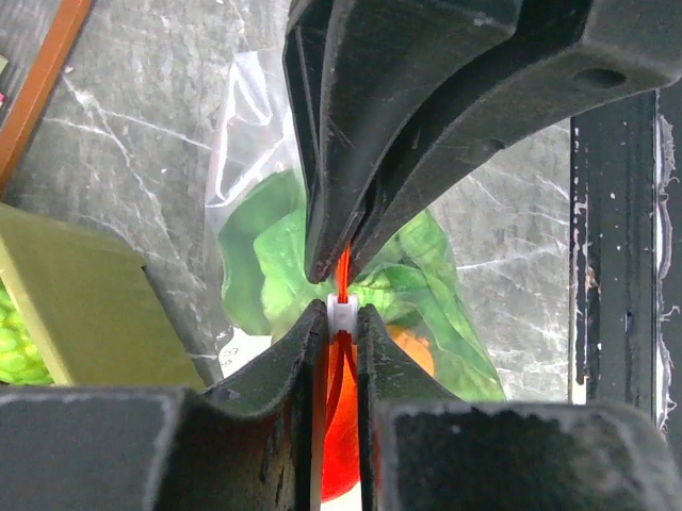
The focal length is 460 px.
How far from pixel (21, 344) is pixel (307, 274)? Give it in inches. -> 7.9 in
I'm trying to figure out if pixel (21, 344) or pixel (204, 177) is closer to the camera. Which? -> pixel (21, 344)
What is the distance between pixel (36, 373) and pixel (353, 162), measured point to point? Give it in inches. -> 10.4 in
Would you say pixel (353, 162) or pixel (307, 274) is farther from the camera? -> pixel (307, 274)
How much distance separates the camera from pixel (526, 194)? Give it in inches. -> 14.2 in
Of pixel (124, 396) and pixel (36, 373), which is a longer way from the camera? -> pixel (36, 373)
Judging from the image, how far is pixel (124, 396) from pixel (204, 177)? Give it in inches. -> 15.7 in
